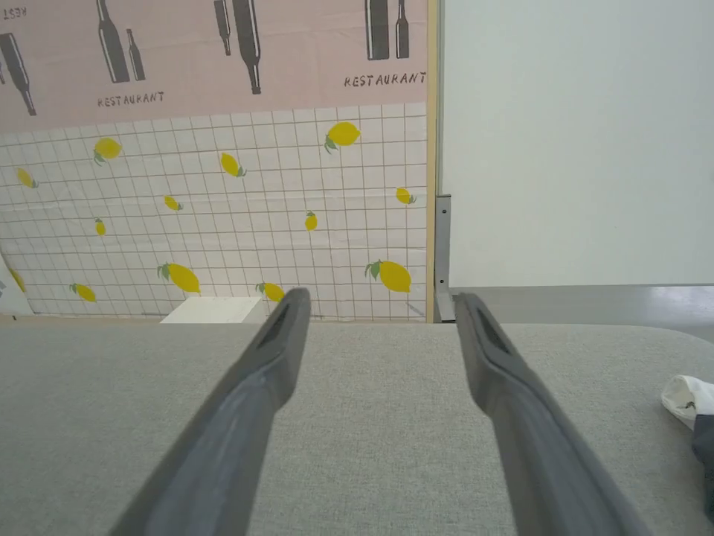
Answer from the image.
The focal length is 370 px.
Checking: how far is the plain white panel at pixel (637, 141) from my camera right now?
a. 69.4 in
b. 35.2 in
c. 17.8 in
b. 35.2 in
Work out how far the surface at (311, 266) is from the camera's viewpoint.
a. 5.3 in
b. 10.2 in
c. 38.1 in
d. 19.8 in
c. 38.1 in
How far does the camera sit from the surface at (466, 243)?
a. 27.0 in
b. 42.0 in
b. 42.0 in
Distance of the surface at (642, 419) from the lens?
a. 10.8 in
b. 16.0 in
a. 10.8 in
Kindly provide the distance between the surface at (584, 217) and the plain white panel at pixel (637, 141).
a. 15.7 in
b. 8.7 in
b. 8.7 in
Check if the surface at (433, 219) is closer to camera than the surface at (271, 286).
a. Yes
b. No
a. Yes
